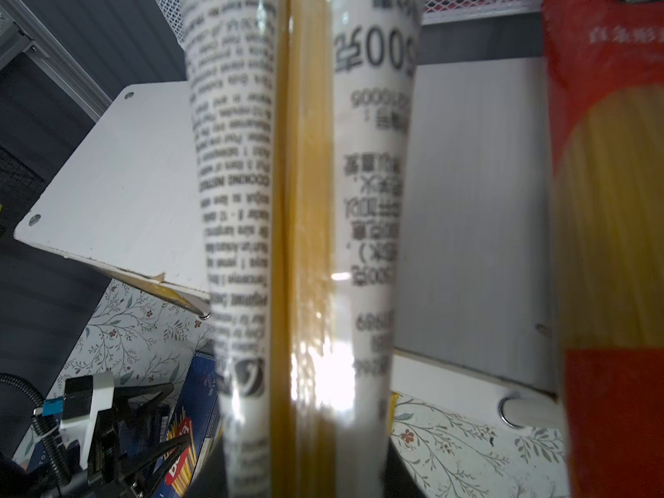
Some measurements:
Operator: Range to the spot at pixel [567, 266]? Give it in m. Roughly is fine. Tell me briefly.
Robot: In camera coordinates, the spot at pixel [567, 266] has a depth of 0.12 m.
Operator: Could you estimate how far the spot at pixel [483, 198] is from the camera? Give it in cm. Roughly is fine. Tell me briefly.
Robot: The camera is separated from the spot at pixel [483, 198] by 16 cm.
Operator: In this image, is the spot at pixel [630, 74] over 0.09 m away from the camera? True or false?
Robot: True.
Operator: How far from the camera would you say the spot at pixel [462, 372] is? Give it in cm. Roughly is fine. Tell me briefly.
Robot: The estimated depth of the spot at pixel [462, 372] from the camera is 13 cm.
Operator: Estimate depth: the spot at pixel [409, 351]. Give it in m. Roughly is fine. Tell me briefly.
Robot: The estimated depth of the spot at pixel [409, 351] from the camera is 0.13 m.
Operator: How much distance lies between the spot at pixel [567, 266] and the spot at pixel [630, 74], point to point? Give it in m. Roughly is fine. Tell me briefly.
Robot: The distance from the spot at pixel [567, 266] to the spot at pixel [630, 74] is 0.09 m.
